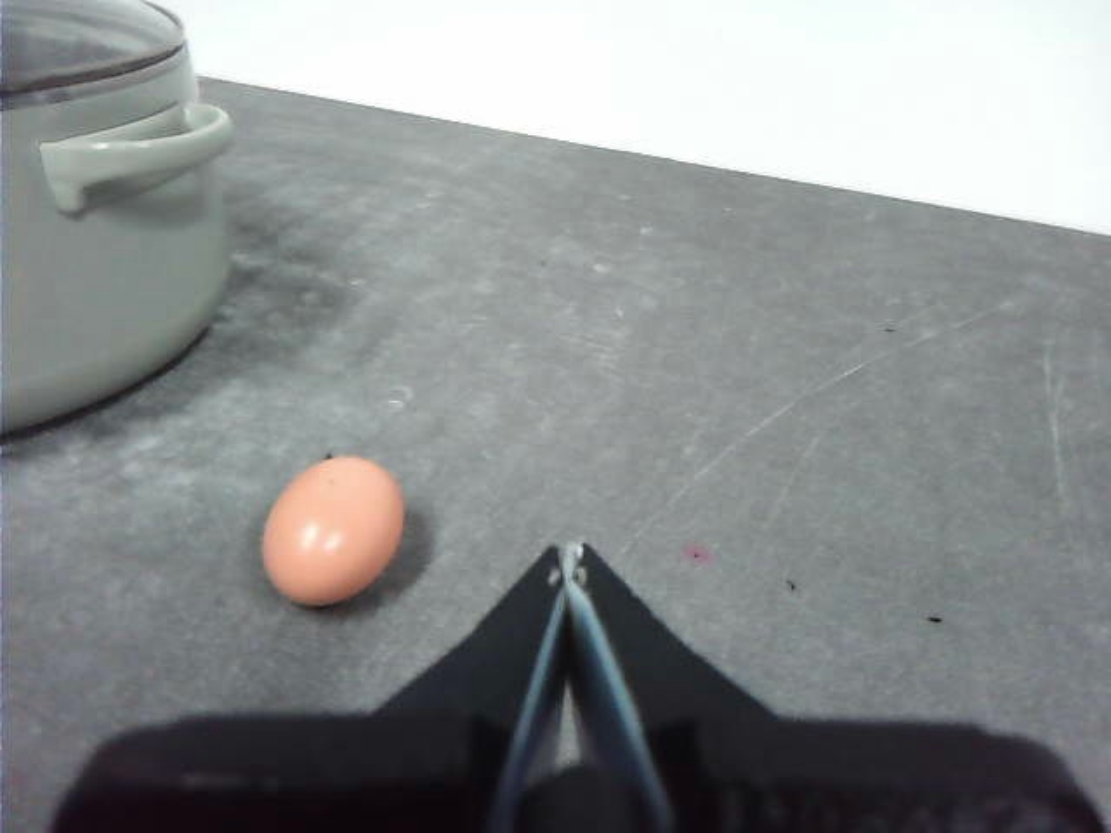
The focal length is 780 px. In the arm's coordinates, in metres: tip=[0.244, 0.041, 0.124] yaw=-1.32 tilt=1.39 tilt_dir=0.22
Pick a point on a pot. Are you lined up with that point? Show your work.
Pot: at (96, 226)
Going straight down, the gripper lands: below the picture
Gap right in the picture ~ -0.170 m
Gap up in the picture ~ 0.179 m
Picture right, in the arm's axes = (cos(yaw), sin(yaw)) = (cos(-1.32), sin(-1.32)) = (0.248, -0.969)
Picture up, in the arm's axes = (-sin(yaw), cos(yaw)) = (0.969, 0.248)
Move = gap right * picture right + gap up * picture up = -0.170 * (0.248, -0.969) + 0.179 * (0.969, 0.248) = (0.131, 0.209) m
Target = tip + move = (0.244, 0.041) + (0.131, 0.209) = (0.375, 0.250) m
Distance to move = sqrt(0.131**2 + 0.209**2) = 0.247 m
Lined up (within 0.02 m)? 0.247 >= 0.02, so no
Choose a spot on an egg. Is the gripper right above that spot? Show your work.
Egg: at (335, 528)
Going straight down, the gripper lands: below the picture
Gap right in the picture ~ -0.063 m
Gap up in the picture ~ 0.094 m
Picture right, in the arm's axes = (cos(yaw), sin(yaw)) = (cos(-1.32), sin(-1.32)) = (0.248, -0.969)
Picture up, in the arm's axes = (-sin(yaw), cos(yaw)) = (0.969, 0.248)
Move = gap right * picture right + gap up * picture up = -0.063 * (0.248, -0.969) + 0.094 * (0.969, 0.248) = (0.075, 0.084) m
Target = tip + move = (0.244, 0.041) + (0.075, 0.084) = (0.319, 0.125) m
Distance to move = sqrt(0.075**2 + 0.084**2) = 0.113 m
Lined up (within 0.02 m)? 0.113 >= 0.02, so no
